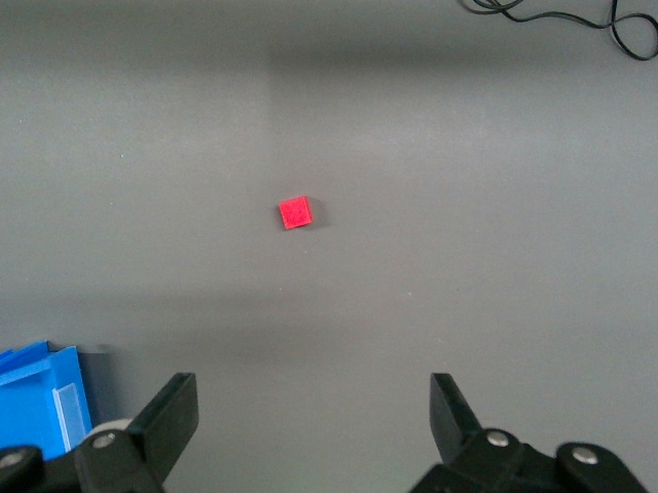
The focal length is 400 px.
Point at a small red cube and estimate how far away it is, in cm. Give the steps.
Position in the image: (295, 210)
Edges: (292, 198), (299, 226)
Apparent size = sqrt((299 - 292)^2 + (226 - 198)^2) = 29 px
Physical size: about 4.0 cm
Depth = focal length * physical size / apparent size = 400 * 4.0 / 29 = 55.2 cm
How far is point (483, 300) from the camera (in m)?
0.586
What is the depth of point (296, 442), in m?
0.630
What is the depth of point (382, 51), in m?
0.535
